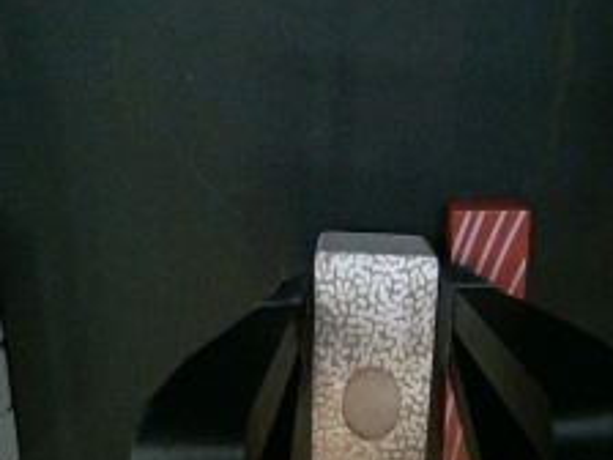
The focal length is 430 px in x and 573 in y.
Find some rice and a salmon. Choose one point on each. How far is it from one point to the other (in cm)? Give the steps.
Rice: pixel (381, 403), depth: about 13.0 cm
Salmon: pixel (496, 250), depth: about 13.2 cm
Offset across the image: about 5.0 cm
Depth offset = 13.2 - 13.0 = 0.2 cm
Straight-line distance = sqrt(offset across the image^2 + depth offset^2) = sqrt(5.0^2 + 0.2^2) = 5.0 cm
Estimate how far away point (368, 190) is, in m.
0.14
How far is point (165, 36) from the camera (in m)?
0.14
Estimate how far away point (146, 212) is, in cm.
15.6
